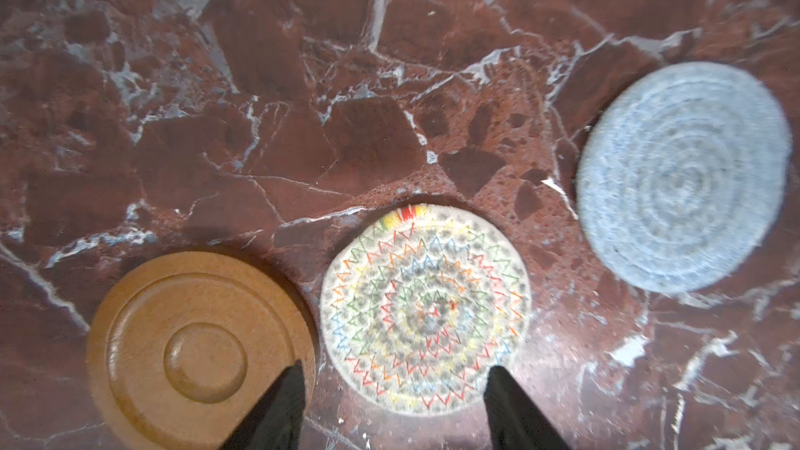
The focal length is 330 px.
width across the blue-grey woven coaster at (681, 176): 11.2 cm
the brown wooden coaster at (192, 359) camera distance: 16.3 cm
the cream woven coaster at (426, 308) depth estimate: 16.6 cm
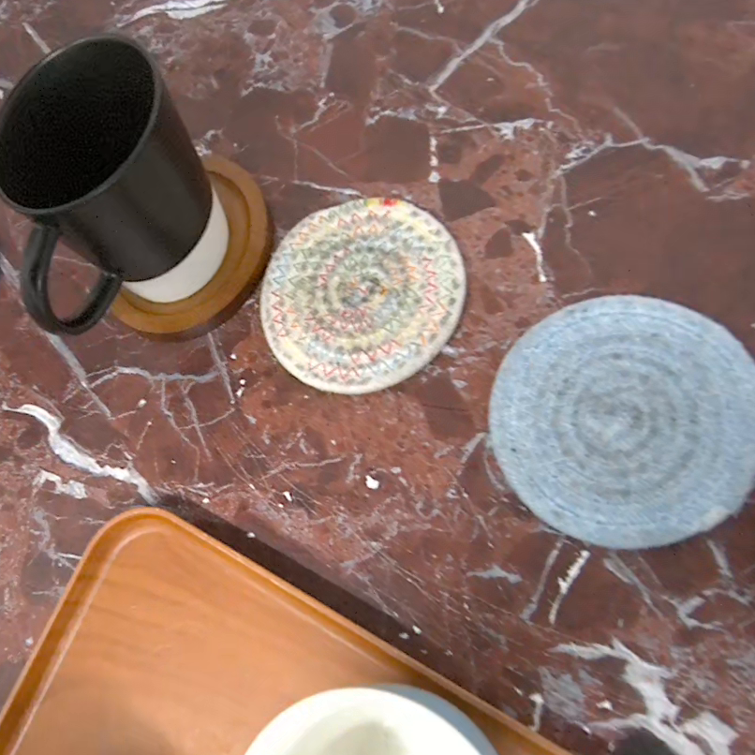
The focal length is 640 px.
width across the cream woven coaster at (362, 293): 10.8 cm
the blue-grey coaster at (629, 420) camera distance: 27.0 cm
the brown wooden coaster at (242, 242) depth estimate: 35.8 cm
